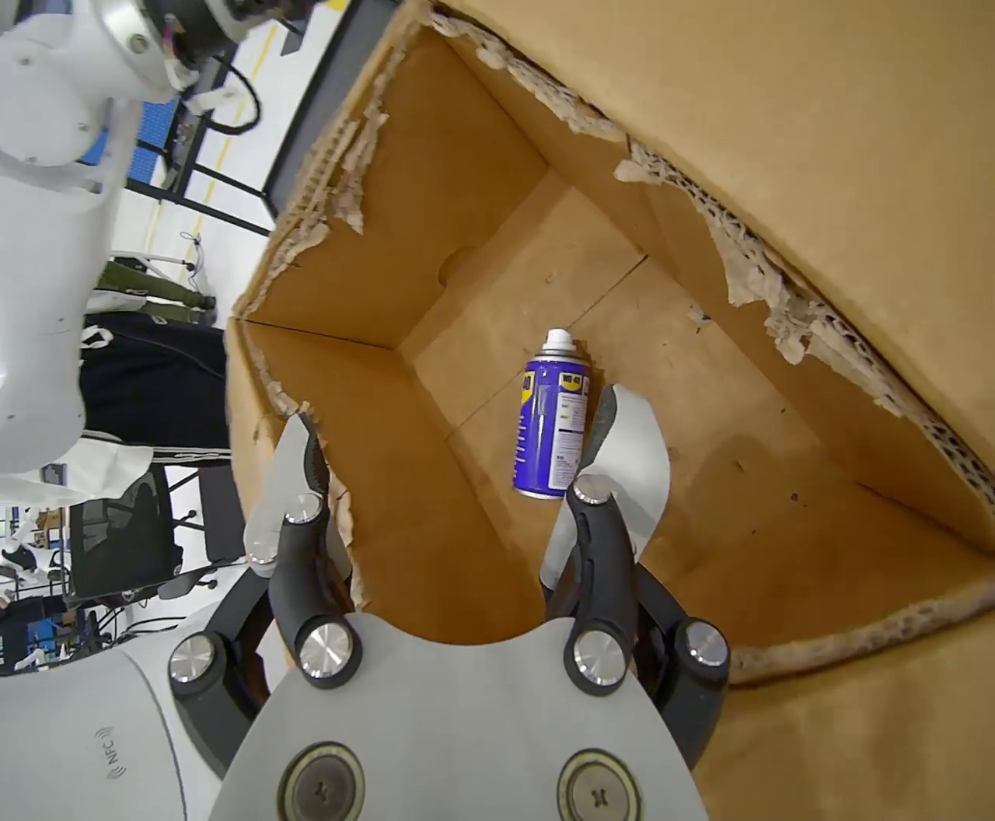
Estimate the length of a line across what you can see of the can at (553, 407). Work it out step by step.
Actual size: about 11.3 cm
Opposite edges: (544, 498), (562, 330)
Apparent size = sqrt((562 - 544)^2 + (498 - 330)^2) = 169 px
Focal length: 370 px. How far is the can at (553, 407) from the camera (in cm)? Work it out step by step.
Distance from the camera = focal length * actual size / apparent size = 370 * 11.3 / 169 = 24.7 cm
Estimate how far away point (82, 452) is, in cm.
70.2
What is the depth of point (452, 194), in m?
0.284
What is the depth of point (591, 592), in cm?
6.9
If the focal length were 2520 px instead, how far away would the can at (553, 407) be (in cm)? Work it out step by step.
Distance from the camera = focal length * actual size / apparent size = 2520 * 11.3 / 169 = 168.5 cm
